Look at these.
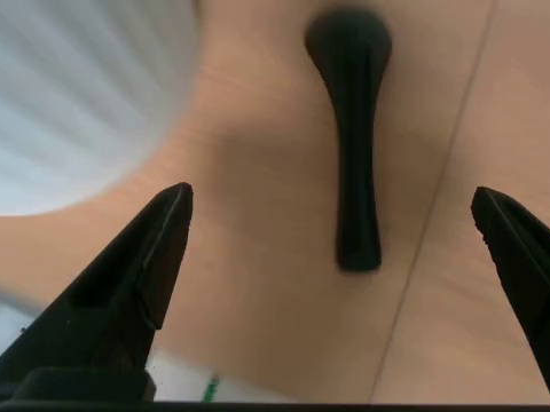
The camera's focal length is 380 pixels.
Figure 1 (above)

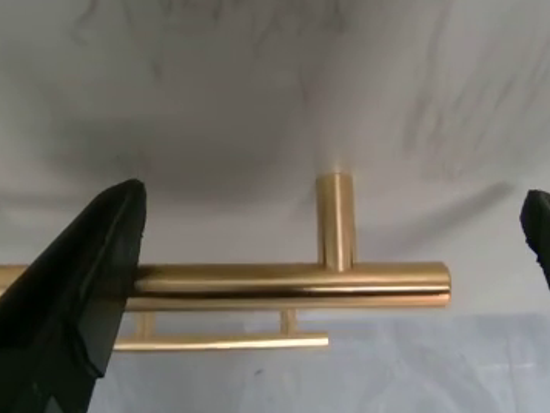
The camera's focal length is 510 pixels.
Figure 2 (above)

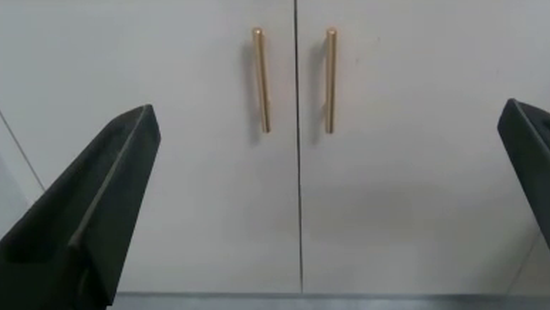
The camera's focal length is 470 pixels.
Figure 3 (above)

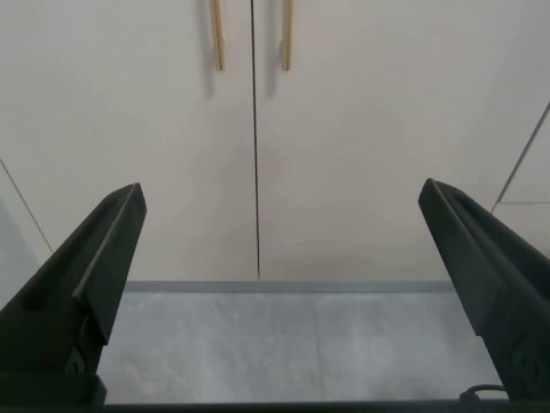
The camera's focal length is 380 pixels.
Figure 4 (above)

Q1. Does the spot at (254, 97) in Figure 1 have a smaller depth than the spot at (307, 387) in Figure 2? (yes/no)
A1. Yes.

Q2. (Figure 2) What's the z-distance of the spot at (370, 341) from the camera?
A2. 52.3 cm.

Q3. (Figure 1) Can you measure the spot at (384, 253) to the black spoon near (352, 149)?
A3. 5.8 cm.

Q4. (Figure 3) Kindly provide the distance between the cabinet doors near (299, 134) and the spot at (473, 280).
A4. 50.8 cm.

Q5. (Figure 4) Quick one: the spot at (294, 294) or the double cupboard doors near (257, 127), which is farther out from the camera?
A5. The spot at (294, 294).

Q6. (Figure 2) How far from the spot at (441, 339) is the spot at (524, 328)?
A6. 9.5 cm.

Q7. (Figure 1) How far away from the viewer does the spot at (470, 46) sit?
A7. 22.3 cm.

